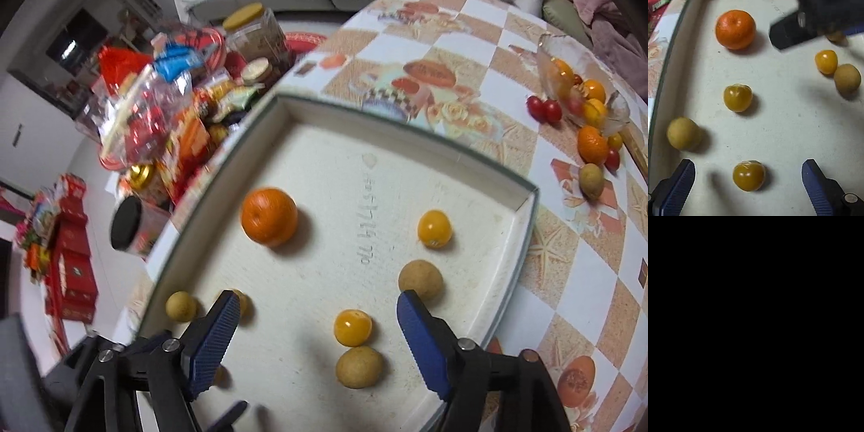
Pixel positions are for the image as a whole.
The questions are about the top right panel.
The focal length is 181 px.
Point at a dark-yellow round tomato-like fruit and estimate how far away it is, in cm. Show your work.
Position in the image: (748, 175)
Opposite edges: (732, 176), (766, 176)
Size in the image = 766 - 732 = 34 px
Physical size ≈ 2.3 cm
Depth = focal length · physical size / size in the image = 181 · 2.3 / 34 = 12.2 cm
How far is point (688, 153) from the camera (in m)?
0.141
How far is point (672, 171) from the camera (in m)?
0.138
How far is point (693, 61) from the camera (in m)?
0.171
